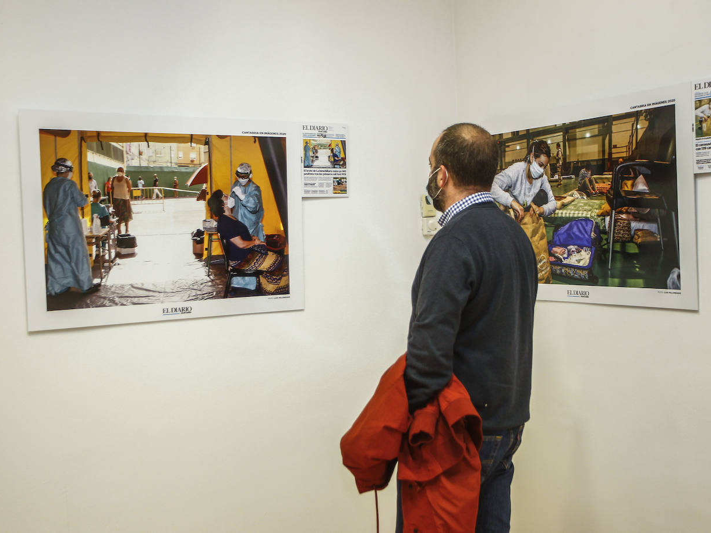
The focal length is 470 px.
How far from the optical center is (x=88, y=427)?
1.53 meters

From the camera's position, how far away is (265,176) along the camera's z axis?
5.66ft

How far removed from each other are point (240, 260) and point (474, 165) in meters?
0.91

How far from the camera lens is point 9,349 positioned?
4.79 ft

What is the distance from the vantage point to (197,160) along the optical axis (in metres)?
1.64

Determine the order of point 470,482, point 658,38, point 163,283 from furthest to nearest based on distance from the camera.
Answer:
point 163,283, point 658,38, point 470,482

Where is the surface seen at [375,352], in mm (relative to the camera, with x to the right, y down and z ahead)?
(82, 351, 1913)

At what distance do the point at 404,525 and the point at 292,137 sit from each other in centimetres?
132

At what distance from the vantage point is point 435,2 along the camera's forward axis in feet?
6.55

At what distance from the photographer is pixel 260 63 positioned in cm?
172

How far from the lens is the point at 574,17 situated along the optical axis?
1.56 m

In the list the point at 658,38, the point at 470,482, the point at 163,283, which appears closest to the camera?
the point at 470,482

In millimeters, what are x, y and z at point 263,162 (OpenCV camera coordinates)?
(-336, -383, 1721)

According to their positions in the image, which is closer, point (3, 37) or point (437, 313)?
point (437, 313)

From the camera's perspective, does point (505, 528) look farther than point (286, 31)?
No

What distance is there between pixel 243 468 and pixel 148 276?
77 cm

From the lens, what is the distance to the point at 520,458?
184 centimetres

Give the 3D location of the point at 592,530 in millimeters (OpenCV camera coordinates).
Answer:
(801, 894, 1562)

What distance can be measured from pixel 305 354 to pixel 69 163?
1021 mm

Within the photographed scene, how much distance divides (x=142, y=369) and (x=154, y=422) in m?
0.19

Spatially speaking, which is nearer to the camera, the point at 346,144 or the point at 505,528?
the point at 505,528

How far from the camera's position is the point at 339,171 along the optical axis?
6.01ft

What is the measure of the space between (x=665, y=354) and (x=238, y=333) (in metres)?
1.39
